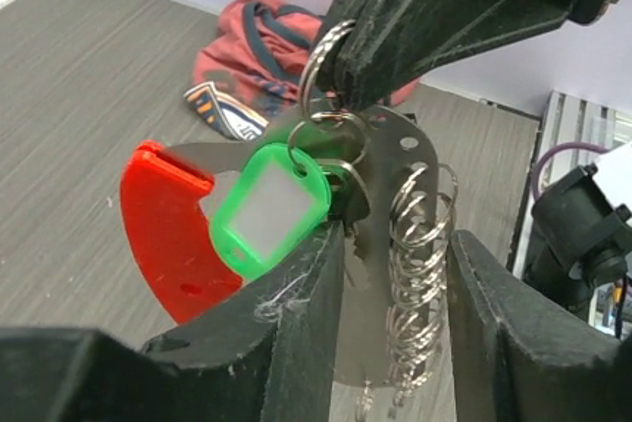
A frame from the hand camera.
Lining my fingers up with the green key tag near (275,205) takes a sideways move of 0.026 metres to the left.
